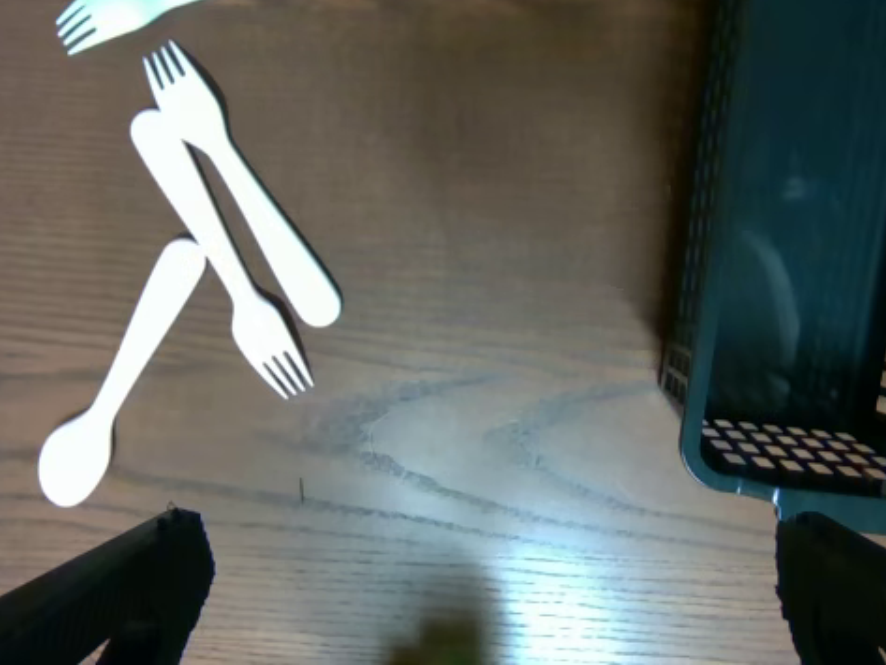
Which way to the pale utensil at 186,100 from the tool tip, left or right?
left
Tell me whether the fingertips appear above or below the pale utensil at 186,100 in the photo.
below
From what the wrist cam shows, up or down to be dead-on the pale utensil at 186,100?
up
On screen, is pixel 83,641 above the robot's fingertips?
no
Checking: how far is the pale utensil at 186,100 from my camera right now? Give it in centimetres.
30.3
